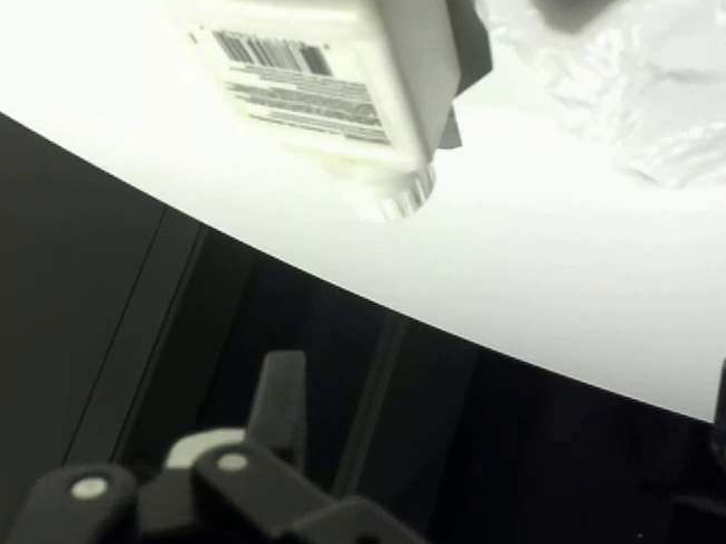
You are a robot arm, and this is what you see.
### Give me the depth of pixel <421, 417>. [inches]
44.1

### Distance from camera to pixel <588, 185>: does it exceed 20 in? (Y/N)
N.

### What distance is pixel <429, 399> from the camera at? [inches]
44.5

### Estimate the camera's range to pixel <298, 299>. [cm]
210.2

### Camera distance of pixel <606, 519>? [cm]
102.1

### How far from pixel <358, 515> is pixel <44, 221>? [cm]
205.9

